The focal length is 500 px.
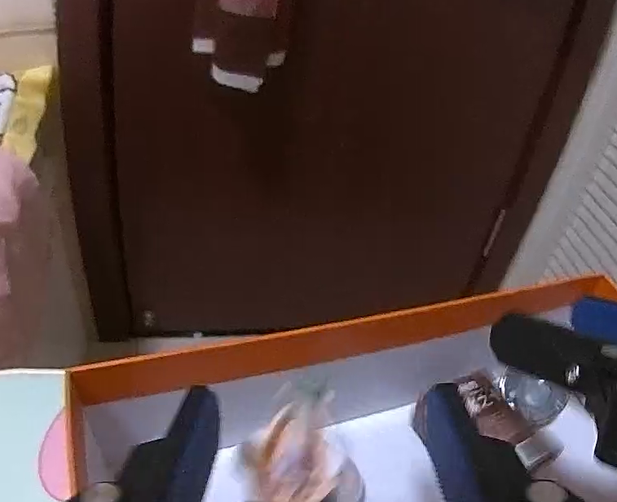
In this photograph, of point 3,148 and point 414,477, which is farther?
point 3,148

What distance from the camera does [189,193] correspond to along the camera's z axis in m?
0.736

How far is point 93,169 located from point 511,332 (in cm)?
65.0

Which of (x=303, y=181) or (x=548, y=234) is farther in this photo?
(x=548, y=234)

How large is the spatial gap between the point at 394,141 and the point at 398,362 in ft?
1.955

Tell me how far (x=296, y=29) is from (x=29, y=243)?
16.22 inches

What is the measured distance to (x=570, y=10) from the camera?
62.7 centimetres

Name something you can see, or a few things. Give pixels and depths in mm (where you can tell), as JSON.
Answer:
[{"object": "glass ball", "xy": [531, 395]}, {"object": "dark wooden door", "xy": [363, 122], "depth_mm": 708}, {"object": "peach cartoon figurine", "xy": [290, 497]}]

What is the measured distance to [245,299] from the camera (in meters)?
0.901

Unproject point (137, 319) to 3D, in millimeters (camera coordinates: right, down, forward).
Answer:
(-316, 125, 884)

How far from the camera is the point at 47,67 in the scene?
1.825 feet

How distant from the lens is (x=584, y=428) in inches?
8.55

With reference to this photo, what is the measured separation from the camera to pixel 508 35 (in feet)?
2.118

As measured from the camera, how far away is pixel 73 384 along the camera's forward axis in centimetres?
13.8

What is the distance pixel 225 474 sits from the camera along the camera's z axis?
183 millimetres

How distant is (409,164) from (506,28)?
26.3 cm

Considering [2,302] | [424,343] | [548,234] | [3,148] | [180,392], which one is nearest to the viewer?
[180,392]

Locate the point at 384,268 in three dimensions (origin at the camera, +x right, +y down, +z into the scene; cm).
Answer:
(13.9, 3.3, 91.3)
